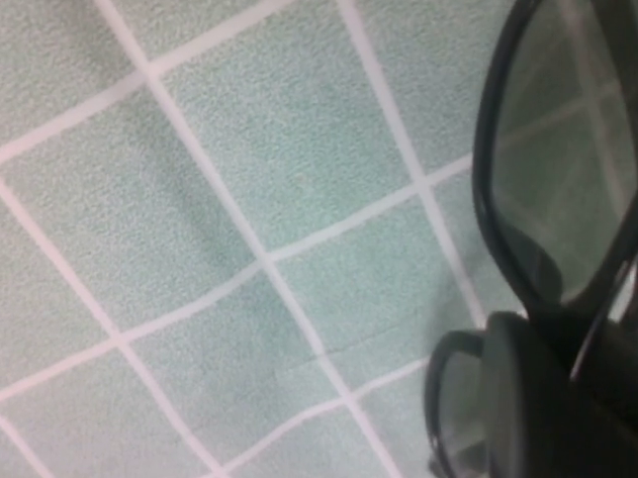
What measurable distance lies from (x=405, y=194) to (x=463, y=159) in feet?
0.048

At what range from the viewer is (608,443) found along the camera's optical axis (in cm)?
7.2

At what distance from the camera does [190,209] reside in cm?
13.1

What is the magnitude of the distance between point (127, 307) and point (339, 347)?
52 mm

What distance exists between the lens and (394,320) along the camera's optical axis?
0.500 feet

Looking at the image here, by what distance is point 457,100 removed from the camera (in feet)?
0.424

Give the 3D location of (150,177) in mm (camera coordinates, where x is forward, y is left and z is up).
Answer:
(127, 35, 13)

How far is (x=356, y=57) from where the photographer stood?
0.122 meters

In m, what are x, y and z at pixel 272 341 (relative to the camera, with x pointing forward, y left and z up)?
(0.150, 0.011, -0.025)

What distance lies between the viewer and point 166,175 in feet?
0.417

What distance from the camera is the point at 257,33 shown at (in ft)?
0.385

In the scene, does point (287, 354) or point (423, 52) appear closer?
point (423, 52)

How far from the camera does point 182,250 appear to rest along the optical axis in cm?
13.5

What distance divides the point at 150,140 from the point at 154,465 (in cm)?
8.9

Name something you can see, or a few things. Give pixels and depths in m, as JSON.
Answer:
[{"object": "grey lens", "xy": [567, 148], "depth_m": 0.138}]

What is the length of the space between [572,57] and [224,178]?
77mm

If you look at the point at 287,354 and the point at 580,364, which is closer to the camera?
the point at 580,364

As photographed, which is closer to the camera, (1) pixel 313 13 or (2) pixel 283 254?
(1) pixel 313 13
